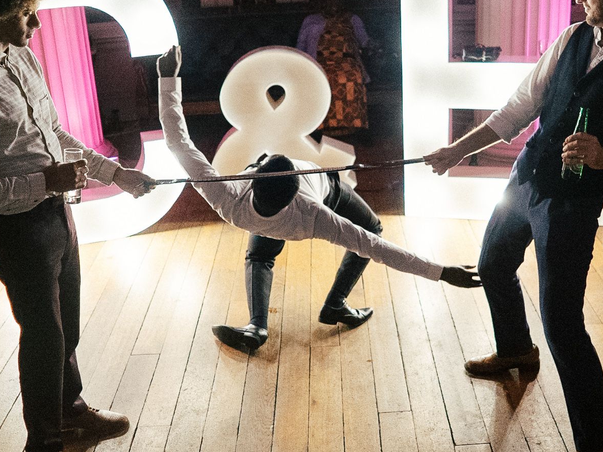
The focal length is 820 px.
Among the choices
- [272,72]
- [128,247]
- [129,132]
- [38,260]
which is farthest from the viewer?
[129,132]

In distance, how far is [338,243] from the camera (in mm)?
2863

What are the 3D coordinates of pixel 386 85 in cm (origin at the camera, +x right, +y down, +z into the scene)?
(66, -110, 636)

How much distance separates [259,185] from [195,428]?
84 cm

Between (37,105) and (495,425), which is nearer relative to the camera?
(37,105)

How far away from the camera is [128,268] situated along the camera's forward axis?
4002 mm

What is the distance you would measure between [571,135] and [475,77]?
188 cm

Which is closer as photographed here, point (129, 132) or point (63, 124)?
point (63, 124)

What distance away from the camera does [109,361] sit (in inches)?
125

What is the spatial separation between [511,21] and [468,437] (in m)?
2.72

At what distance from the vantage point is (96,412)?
2718 mm

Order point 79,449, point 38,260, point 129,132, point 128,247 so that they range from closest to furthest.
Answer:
point 38,260 < point 79,449 < point 128,247 < point 129,132

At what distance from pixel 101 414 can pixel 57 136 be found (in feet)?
3.08

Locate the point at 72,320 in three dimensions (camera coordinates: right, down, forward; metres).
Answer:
(-0.71, 0.29, 2.51)

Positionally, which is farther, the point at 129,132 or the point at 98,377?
the point at 129,132

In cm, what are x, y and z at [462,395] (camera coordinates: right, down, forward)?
(55, 58, 284)

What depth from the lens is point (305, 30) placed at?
6185 mm

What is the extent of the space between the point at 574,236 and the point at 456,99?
1877 mm

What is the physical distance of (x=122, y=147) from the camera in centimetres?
617

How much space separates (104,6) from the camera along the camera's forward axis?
3701 millimetres

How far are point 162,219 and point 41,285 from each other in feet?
8.23

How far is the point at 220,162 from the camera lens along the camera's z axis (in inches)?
143

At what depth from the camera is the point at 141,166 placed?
3868mm
